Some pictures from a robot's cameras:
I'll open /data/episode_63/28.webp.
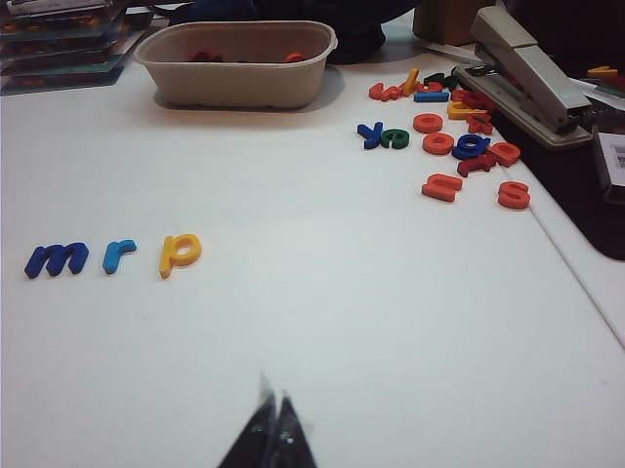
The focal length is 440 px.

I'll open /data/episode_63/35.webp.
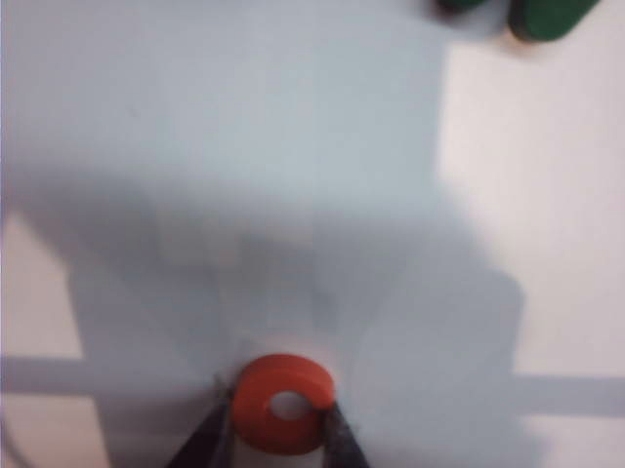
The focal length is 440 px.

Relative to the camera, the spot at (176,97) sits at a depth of 7.5 centimeters.
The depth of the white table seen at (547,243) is 8.2 centimeters.
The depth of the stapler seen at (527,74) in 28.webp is 35.5 centimeters.
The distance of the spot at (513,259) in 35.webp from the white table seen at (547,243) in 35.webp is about 0.7 centimeters.
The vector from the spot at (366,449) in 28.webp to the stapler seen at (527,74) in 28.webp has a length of 31.1 centimeters.
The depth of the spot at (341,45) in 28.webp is 47.9 centimeters.
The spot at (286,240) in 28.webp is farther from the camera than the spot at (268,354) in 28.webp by 6.2 centimeters.
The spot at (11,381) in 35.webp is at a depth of 10.0 centimeters.
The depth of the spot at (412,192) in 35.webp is 7.9 centimeters.
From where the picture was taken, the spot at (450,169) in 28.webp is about 33.6 centimeters away.
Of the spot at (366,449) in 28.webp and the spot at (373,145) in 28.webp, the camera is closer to the spot at (366,449) in 28.webp.
